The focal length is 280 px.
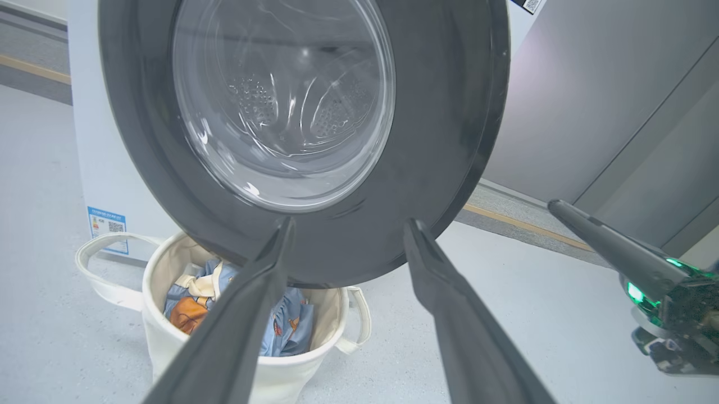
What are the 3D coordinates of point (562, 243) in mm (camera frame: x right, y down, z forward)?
(1091, 264, 1440)

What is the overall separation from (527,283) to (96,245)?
134.2 cm

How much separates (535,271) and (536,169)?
2.263ft

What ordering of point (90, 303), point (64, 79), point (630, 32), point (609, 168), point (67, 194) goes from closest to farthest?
point (90, 303) → point (67, 194) → point (64, 79) → point (630, 32) → point (609, 168)

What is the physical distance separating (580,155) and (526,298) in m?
1.07

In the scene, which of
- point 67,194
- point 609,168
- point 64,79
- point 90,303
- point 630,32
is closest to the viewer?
point 90,303

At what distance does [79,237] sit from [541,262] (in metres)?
1.69

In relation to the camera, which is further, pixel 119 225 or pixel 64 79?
pixel 64 79

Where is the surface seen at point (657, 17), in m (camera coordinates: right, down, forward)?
(1.413, -0.835, 1.188)

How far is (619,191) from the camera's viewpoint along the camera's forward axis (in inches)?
61.67

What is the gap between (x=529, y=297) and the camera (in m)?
1.05

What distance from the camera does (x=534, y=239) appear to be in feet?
4.66

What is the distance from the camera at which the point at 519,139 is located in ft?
4.96

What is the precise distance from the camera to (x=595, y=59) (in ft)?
4.23

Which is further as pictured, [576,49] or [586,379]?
[576,49]

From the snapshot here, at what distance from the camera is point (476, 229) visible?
4.369 ft

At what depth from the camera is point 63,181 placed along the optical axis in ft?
2.33

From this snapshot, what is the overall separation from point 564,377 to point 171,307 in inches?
40.52

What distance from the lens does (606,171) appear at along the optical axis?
1639mm

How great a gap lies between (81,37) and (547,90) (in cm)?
170.8

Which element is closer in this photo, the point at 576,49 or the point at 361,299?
the point at 361,299

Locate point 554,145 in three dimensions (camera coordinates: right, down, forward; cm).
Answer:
(111.6, -27.8, 153.6)

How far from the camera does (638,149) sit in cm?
150.5
